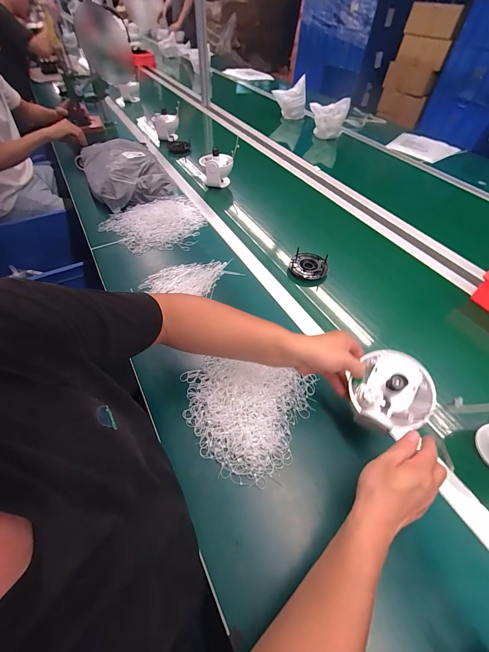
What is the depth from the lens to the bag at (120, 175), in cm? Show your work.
Opposite edges: (76, 157), (176, 193)
True size across the view: about 36.9 cm
Size in pixels = sqrt((176 - 76)^2 + (193 - 157)^2) = 106 px
Focal length: about 280 px
Distance from the camera = focal length * true size / size in pixels = 280 * 36.9 / 106 = 97.5 cm
